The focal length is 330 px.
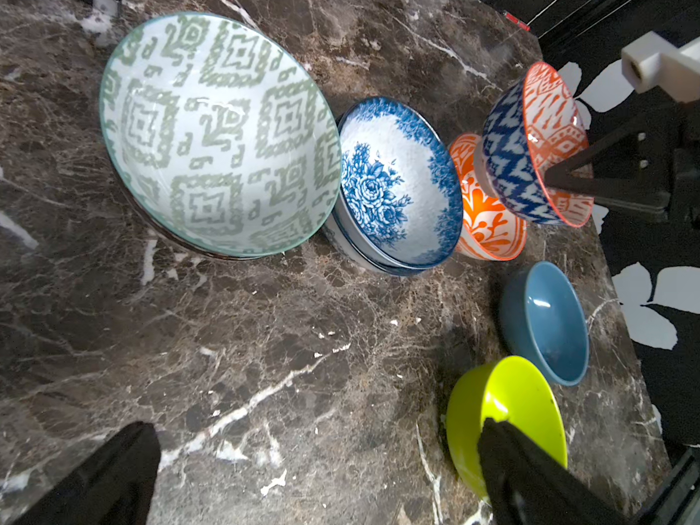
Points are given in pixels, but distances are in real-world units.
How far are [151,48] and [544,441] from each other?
0.387 m

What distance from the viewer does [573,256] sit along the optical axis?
0.526m

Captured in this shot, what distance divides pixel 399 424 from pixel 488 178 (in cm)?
18.9

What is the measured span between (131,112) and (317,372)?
0.184 metres

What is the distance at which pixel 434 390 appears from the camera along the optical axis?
0.302 m

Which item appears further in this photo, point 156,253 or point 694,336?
point 694,336

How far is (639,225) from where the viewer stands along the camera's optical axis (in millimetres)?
628

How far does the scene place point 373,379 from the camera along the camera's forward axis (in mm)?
266

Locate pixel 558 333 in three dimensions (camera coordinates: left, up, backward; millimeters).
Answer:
(-226, -72, -397)

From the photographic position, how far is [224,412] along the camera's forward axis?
0.196 meters

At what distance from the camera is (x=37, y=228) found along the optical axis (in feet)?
0.519

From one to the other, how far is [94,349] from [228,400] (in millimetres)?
77

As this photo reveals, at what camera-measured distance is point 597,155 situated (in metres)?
0.278

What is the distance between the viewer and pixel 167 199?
162 mm

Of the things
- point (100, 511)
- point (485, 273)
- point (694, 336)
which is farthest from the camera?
point (694, 336)

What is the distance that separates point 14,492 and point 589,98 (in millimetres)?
889

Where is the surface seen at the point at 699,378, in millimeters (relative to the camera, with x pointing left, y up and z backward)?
(-546, -169, -595)

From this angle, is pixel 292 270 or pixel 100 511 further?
pixel 292 270

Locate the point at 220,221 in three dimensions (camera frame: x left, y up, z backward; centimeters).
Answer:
(7.4, 2.2, -18.3)

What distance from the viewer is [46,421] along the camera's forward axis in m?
0.148

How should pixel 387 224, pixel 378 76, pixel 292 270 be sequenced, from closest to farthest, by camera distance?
pixel 292 270, pixel 387 224, pixel 378 76

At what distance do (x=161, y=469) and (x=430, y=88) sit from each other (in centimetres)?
42.5

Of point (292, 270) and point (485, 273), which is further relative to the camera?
point (485, 273)
